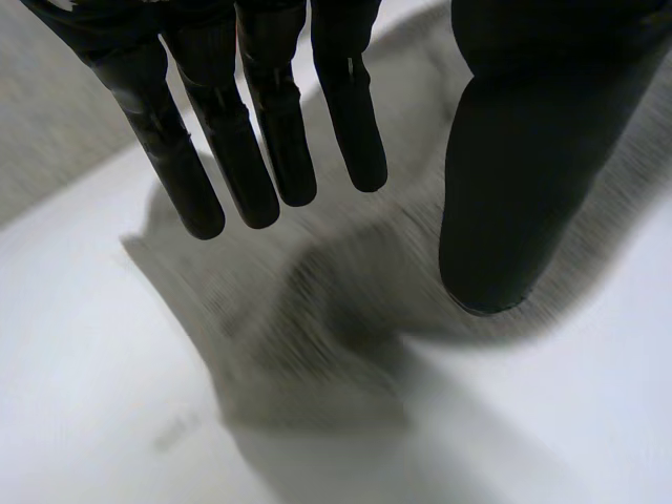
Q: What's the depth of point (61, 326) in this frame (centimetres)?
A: 34.2 centimeters
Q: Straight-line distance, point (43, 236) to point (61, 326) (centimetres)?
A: 23.9 centimeters
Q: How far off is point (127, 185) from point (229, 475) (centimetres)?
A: 45.7 centimeters
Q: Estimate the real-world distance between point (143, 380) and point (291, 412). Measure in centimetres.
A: 11.1 centimeters
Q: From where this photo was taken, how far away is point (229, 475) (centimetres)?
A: 18.8 centimeters
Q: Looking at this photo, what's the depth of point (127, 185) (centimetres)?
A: 53.6 centimeters
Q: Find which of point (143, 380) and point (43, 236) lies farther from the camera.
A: Point (43, 236)
